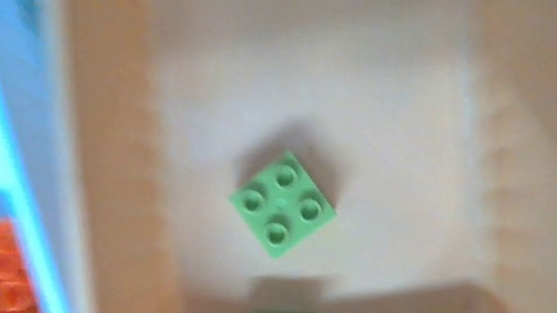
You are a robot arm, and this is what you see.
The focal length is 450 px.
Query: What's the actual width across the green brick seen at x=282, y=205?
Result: 3.1 cm.
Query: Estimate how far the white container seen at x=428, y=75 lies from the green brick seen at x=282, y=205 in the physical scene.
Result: 8.3 cm.
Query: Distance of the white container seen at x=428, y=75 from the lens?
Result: 18.7 cm.
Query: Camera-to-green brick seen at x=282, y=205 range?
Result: 18.0 cm.
